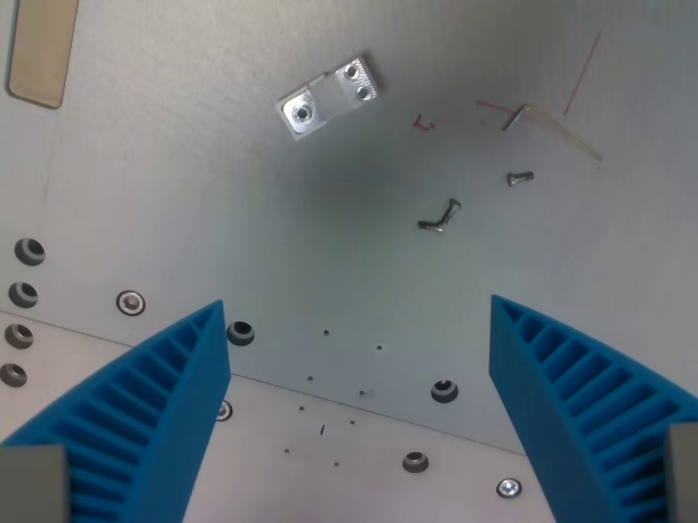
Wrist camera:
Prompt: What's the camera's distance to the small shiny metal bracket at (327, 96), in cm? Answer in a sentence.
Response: The estimated depth of the small shiny metal bracket at (327, 96) from the camera is 33.7 centimeters.

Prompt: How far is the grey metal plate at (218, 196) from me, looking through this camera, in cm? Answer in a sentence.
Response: In camera coordinates, the grey metal plate at (218, 196) has a depth of 38.5 centimeters.

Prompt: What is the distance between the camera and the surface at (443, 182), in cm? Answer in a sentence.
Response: By my estimate, the surface at (443, 182) is 38.2 centimeters from the camera.

